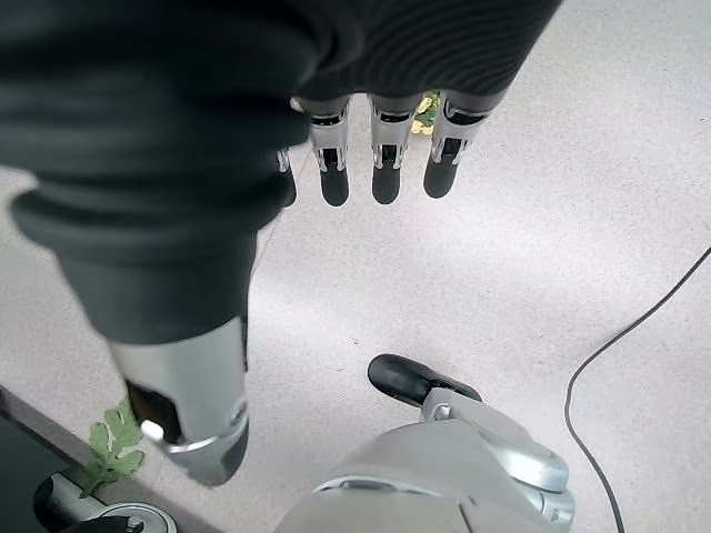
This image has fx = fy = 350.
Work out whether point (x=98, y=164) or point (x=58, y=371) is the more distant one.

Point (x=58, y=371) is further away.

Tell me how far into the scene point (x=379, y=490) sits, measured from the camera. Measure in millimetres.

Close to 137 mm.

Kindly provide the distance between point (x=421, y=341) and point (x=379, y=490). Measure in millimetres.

Roughly 474 mm in a straight line.

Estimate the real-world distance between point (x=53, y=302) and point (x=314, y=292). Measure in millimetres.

Roughly 531 mm.

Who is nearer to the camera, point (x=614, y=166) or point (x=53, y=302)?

Point (x=614, y=166) is the nearer one.

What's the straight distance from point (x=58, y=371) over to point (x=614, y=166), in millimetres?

It comes to 1079 mm.

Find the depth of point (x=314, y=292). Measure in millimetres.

Roughly 629 mm from the viewpoint.

